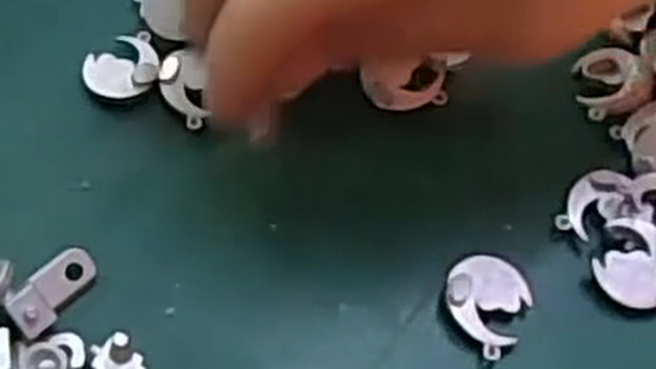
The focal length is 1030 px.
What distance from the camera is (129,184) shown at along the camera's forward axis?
0.808 feet

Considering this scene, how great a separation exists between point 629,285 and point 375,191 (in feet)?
0.197

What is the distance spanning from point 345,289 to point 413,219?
26mm

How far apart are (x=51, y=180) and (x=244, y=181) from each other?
0.047m

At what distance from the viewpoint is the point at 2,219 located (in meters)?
0.237

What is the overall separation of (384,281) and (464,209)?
1.13 inches

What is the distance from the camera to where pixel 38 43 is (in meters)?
0.262

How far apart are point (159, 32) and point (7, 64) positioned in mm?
40

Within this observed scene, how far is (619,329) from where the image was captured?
0.247 meters

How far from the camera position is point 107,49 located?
26.3cm

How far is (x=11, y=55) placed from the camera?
25.9cm

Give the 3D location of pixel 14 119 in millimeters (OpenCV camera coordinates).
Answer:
(-78, -16, 251)

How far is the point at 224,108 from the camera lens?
21.7cm

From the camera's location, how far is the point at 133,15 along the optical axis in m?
0.271

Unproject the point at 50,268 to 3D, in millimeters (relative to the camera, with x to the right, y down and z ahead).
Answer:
(-62, 19, 229)

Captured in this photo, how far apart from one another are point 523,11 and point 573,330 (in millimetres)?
80

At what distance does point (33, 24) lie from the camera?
26.6 centimetres

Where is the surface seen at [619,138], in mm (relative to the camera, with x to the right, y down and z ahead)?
(72, -12, 271)
